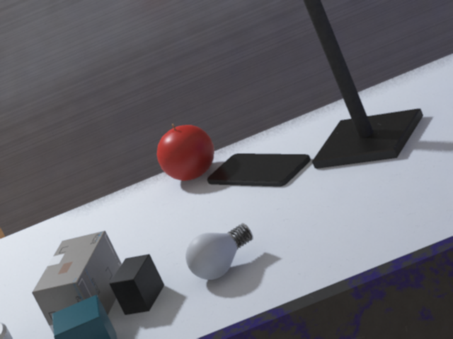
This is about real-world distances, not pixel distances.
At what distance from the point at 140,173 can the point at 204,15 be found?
0.966 feet

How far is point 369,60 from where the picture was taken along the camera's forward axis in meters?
2.695

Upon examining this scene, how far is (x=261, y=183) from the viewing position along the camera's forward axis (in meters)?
2.220

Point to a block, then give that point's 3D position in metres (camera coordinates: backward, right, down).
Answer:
(136,284), at (-2.022, -0.110, 0.142)

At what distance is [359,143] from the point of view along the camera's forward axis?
2186 mm

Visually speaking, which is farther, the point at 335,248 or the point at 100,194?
the point at 100,194

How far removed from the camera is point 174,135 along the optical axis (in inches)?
90.63

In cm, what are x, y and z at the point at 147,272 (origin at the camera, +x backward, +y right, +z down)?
(-205.0, -9.8, 12.9)

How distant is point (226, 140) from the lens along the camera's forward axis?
107.43 inches

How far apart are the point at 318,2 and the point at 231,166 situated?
301 millimetres

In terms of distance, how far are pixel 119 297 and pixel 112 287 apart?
0.056 ft

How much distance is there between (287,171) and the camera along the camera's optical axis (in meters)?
2.215

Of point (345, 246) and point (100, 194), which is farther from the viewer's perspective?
point (100, 194)

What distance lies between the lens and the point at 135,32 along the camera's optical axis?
2639 mm

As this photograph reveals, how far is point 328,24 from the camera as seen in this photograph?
2133 mm

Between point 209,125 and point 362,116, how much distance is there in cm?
56.9

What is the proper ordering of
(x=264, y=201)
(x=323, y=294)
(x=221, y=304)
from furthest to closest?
(x=264, y=201) > (x=221, y=304) > (x=323, y=294)

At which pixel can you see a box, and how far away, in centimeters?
[78,275], 203.3 centimeters

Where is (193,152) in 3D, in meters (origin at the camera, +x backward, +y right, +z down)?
(-2.290, -0.046, -0.023)
